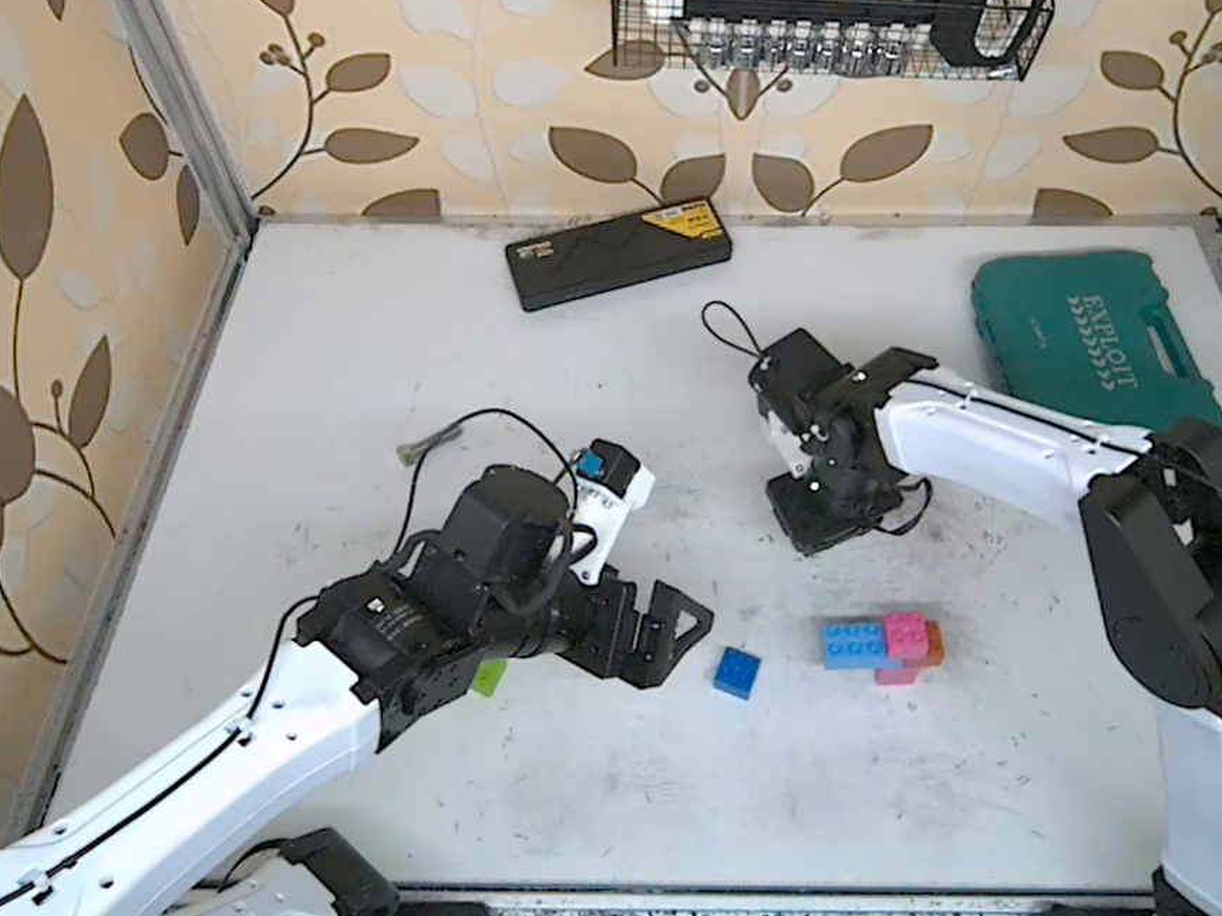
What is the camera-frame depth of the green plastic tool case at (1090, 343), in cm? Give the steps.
Edges: (982, 343), (1197, 343)
Actual size: about 21.8 cm
Apparent size = 1197 - 982 = 215 px
Focal length: about 1050 px
Depth = focal length * actual size / apparent size = 1050 * 21.8 / 215 = 106.5 cm
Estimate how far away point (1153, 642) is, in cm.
54.1
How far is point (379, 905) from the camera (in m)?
0.661
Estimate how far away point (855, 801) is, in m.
0.833
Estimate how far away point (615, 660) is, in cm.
67.8
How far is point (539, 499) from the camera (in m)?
0.612
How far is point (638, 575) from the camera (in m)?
0.954
